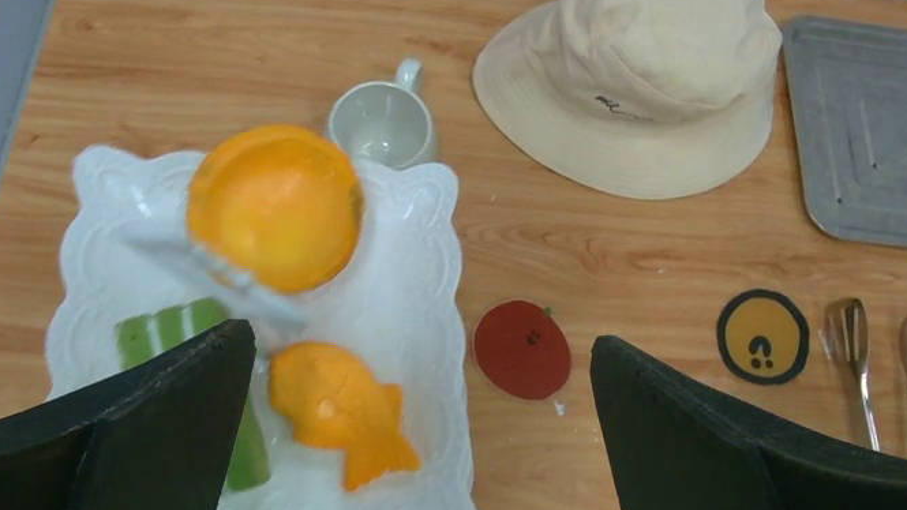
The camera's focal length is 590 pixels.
Prompt: If a loop walks image rows from top to bottom, which of the round orange pastry near (274, 187) or the orange fish pastry near (330, 398) does it hit last?
Response: the orange fish pastry

Prompt: To approach the round orange pastry near (274, 187) from its side facing toward the gripper, should you come in from the left or right, in the camera's view?
Response: right

Prompt: Which half of the photo could you skip when looking for the round orange pastry near (274, 187), left or right?
Response: right

